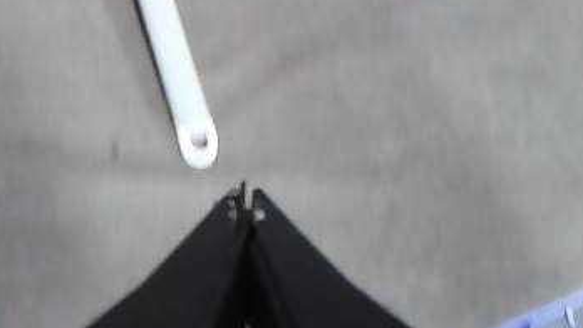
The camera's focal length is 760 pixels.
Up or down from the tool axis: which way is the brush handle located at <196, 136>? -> You'd move down.
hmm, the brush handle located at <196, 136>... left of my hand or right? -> Left, as far as I can tell.
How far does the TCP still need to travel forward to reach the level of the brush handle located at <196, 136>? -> Around 23.6 centimeters to go.
